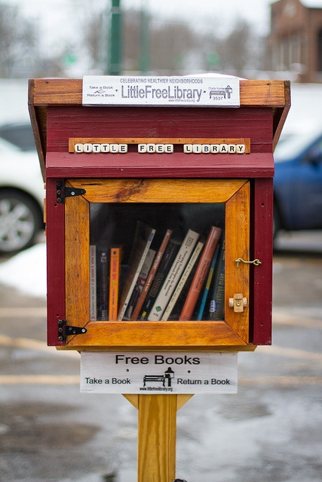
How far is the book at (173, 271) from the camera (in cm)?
233.6
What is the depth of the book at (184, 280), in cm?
233.4
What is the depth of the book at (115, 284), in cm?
231.4
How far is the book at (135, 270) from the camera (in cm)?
233.8
